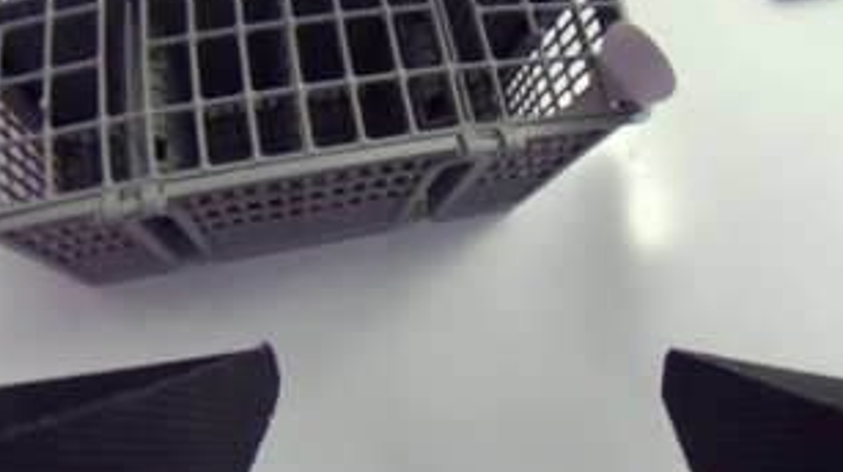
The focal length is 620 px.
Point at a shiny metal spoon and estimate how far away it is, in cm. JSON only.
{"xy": [635, 59], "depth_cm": 17.2}
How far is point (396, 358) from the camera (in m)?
0.270
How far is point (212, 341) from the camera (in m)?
0.251
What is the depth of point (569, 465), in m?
0.277
